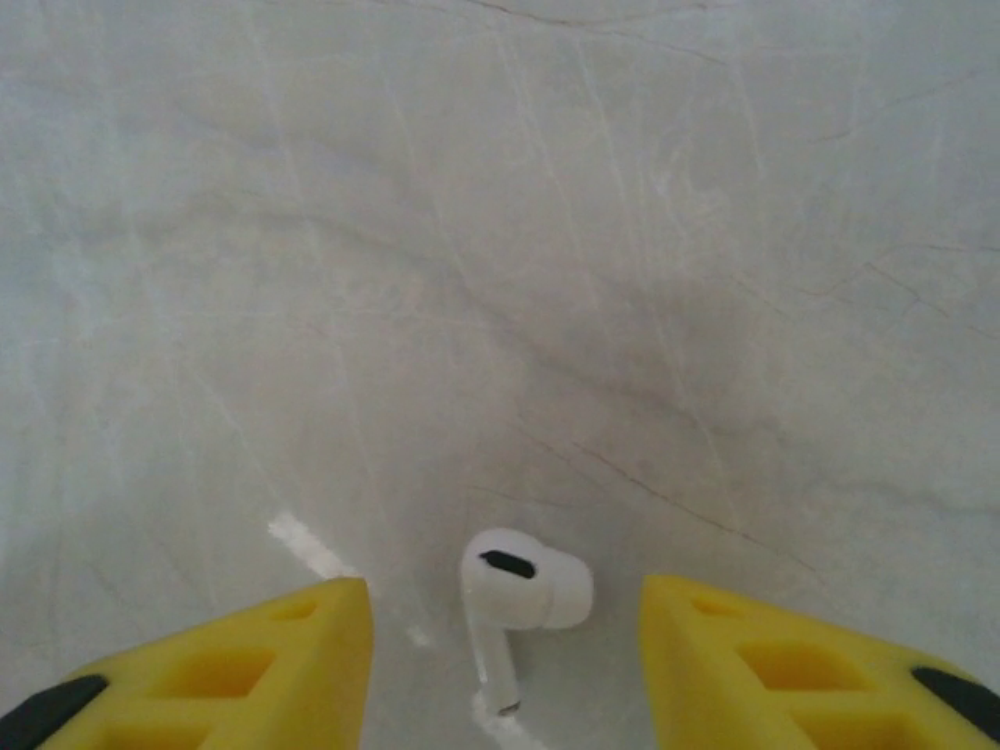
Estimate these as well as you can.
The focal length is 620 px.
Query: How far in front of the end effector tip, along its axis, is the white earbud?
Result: 0.8 centimetres
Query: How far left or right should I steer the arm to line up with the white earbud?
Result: right 0.4 centimetres
